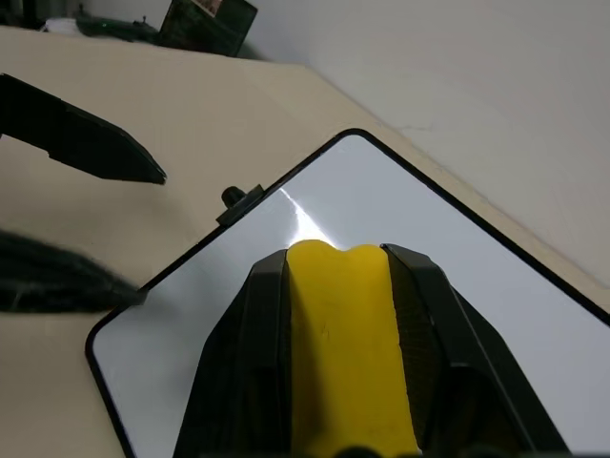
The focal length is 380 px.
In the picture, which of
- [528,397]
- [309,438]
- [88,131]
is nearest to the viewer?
[528,397]

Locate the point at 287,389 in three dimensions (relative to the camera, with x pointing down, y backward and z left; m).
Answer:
(0.028, -0.066, 0.002)

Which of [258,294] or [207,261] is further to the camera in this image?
[207,261]

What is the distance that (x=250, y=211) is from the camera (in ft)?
0.68

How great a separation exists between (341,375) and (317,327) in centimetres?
1.2

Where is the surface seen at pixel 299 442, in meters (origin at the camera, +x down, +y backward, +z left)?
(0.046, -0.081, 0.000)

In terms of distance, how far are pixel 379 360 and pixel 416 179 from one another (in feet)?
0.39

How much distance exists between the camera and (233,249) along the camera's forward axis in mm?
199

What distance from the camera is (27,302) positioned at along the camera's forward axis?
94mm

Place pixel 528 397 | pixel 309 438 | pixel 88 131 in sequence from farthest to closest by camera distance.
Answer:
pixel 88 131 > pixel 309 438 > pixel 528 397

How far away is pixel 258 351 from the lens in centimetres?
6.4

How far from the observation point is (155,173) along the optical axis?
0.18 m

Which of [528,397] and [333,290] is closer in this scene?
[528,397]

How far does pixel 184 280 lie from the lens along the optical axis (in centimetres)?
19.7

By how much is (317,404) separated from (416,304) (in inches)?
1.24

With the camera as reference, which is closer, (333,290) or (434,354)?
(434,354)

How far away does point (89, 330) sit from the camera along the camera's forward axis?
19.9cm

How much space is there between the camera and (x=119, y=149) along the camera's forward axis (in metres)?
0.17

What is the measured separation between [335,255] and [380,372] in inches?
1.19

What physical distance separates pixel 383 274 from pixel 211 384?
2.04 inches

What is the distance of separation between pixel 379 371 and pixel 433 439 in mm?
18

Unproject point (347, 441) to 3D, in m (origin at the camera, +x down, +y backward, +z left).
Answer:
(0.045, -0.079, -0.010)

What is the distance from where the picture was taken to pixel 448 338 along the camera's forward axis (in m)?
0.06
